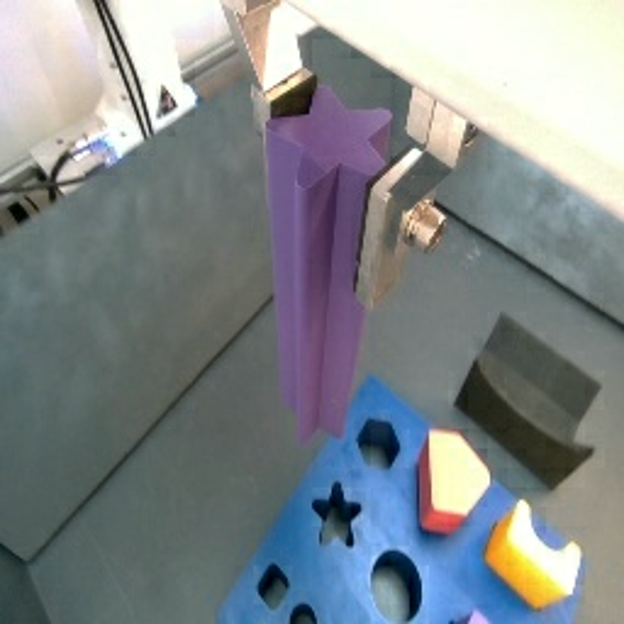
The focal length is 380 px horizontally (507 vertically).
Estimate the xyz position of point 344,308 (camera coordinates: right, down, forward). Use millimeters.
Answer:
(18, -2, 171)

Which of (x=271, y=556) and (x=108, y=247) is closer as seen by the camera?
(x=271, y=556)

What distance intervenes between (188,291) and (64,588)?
0.847 ft

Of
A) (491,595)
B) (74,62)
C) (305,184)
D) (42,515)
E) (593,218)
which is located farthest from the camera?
(74,62)

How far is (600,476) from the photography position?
0.414 m

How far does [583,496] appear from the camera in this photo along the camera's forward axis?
404mm

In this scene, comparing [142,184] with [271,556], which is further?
[142,184]

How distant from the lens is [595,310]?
0.520m

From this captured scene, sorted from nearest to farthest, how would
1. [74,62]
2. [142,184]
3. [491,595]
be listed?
[491,595] → [142,184] → [74,62]

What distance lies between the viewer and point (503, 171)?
56.8 centimetres

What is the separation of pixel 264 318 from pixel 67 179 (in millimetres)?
384

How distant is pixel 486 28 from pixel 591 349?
0.548m

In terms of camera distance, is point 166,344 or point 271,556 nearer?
point 271,556

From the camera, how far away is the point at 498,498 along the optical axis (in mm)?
354

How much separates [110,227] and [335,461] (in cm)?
30.3

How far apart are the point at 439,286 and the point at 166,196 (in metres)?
0.376

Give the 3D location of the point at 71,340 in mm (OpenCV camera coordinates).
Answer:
(-240, 20, 391)

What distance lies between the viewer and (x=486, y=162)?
579mm

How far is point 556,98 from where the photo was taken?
62mm

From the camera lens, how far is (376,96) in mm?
639

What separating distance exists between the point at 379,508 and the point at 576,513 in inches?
8.70

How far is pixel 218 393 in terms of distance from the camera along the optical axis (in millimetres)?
465

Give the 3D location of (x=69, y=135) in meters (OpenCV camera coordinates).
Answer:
(-0.455, -0.261, 0.731)
